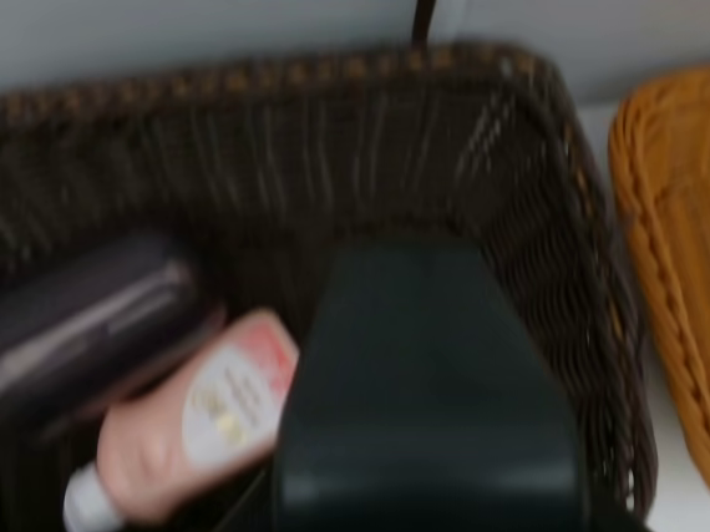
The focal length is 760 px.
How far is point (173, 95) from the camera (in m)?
0.288
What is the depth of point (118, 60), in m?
0.333
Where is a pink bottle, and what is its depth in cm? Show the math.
Pixel: (188, 427)
Endpoints: (149, 394), (212, 485)
Size in pixels = √((212 − 149)² + (485 − 394)²) = 111 px
Actual size ≈ 4.8 cm
Depth = focal length × actual size / size in pixels = 760 × 4.8 / 111 = 32.9 cm
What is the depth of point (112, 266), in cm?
30.4
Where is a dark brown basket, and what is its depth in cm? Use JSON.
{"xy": [548, 246], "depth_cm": 31.8}
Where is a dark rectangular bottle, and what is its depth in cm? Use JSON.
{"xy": [87, 328], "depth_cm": 29.9}
